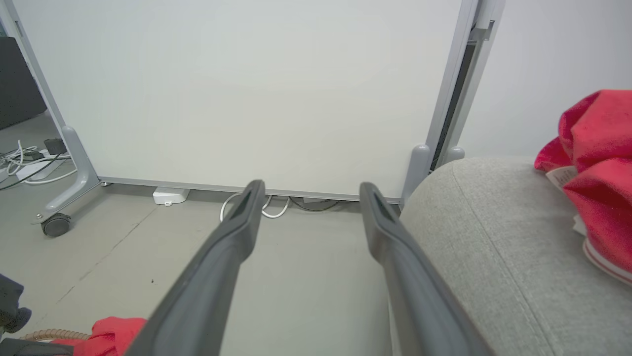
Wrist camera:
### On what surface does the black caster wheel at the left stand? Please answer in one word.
Floor

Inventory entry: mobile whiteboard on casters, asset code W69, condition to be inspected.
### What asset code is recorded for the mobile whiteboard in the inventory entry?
The recorded asset code is W69.

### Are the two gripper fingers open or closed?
Open

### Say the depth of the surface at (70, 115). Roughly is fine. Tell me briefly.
About 63 centimetres from the camera.

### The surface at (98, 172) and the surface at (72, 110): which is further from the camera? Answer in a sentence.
I think the surface at (98, 172).

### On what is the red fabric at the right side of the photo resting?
The red fabric is resting on a grey upholstered piece of furniture.

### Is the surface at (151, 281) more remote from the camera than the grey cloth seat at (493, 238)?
yes

